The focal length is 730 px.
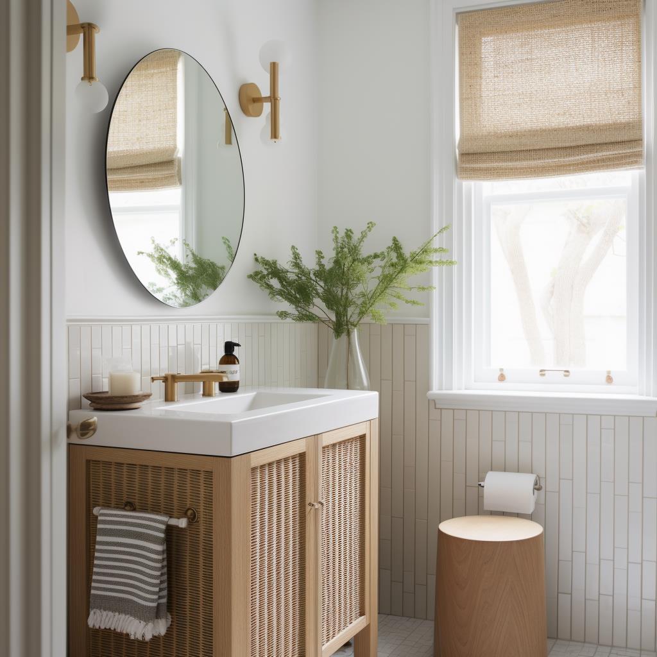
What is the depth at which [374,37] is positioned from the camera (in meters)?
2.95

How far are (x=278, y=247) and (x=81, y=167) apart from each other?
40.3 inches

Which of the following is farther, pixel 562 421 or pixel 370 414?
pixel 562 421

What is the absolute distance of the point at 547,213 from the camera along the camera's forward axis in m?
2.79

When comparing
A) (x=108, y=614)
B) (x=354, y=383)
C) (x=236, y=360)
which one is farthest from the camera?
(x=354, y=383)

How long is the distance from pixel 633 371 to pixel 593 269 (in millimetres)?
404

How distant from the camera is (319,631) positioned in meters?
1.95

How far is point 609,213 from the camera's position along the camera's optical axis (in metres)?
2.70

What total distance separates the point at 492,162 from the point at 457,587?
152cm

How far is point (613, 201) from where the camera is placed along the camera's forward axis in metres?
2.69

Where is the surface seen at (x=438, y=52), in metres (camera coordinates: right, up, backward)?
(0.42, 1.06, -2.81)

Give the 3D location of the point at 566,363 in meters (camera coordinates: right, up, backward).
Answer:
(0.90, -0.13, -2.77)

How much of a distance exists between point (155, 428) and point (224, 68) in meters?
1.33

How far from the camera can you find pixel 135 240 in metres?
1.92

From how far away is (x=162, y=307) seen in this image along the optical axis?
81.4 inches

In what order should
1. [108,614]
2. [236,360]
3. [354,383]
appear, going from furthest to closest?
[354,383]
[236,360]
[108,614]

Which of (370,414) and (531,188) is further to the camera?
(531,188)

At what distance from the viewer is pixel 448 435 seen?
2811mm

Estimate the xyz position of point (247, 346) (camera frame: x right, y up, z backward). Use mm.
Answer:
(-276, -60, -2484)

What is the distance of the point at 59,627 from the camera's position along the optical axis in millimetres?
1241

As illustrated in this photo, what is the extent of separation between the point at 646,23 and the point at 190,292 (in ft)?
6.06

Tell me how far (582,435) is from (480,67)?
56.1 inches

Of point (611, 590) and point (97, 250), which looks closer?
point (97, 250)
